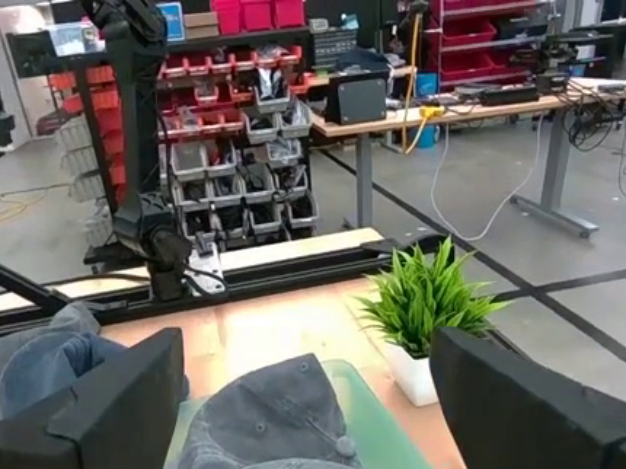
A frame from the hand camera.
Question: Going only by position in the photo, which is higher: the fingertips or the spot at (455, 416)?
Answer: the fingertips

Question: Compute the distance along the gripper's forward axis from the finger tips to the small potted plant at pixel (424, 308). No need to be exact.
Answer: approximately 12 inches

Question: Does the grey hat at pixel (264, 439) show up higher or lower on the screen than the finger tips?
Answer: lower

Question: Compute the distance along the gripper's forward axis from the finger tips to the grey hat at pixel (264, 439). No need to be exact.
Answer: approximately 8 inches

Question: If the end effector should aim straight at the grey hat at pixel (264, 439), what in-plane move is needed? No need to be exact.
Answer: left: 0 inches; down: 8 inches

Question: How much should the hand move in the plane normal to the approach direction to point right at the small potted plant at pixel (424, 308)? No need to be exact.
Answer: right: 6 inches; down: 5 inches

